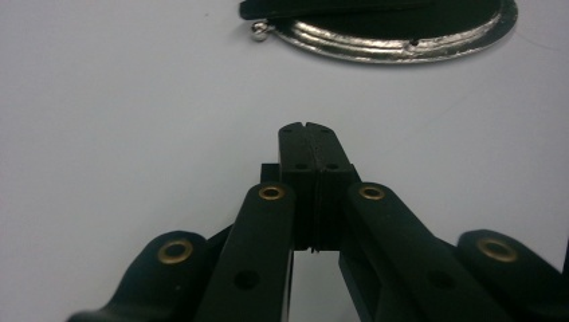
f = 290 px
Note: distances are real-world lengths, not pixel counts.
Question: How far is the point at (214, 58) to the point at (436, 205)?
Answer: That's roughly 15.5 cm.

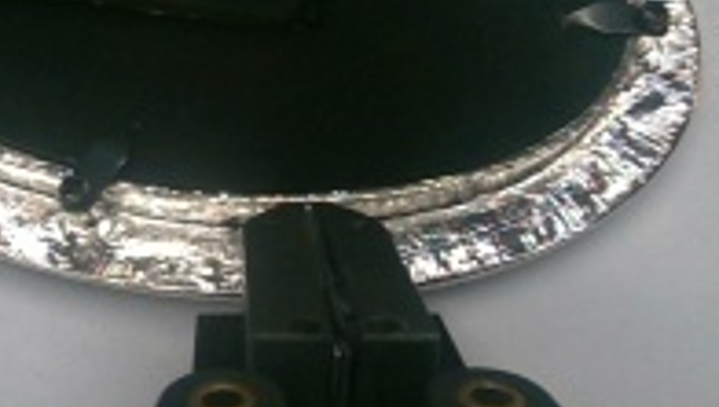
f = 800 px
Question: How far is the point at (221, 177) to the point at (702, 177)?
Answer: That's roughly 7.9 cm.

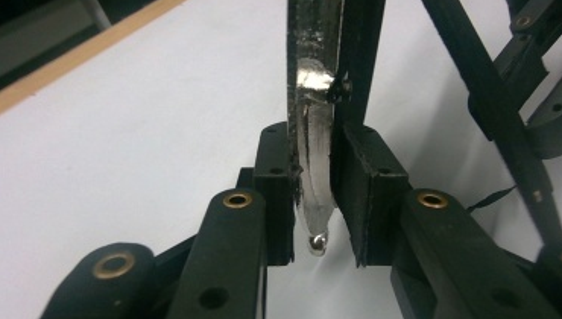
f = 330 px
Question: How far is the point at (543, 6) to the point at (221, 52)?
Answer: That's roughly 25.1 cm.

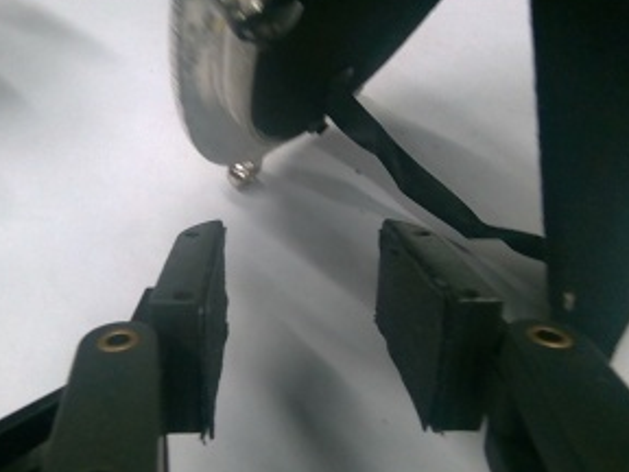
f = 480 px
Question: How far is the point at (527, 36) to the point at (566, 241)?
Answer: That's roughly 15.0 cm.

